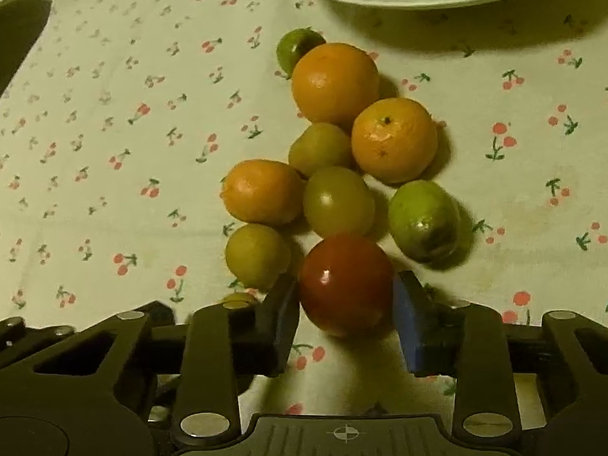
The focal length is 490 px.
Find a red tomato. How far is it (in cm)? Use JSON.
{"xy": [345, 276], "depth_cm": 15.7}
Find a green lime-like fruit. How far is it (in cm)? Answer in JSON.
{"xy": [424, 216], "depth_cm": 16.9}
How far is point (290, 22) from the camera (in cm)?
28.6
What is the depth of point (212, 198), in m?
0.23
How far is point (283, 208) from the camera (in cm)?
19.2
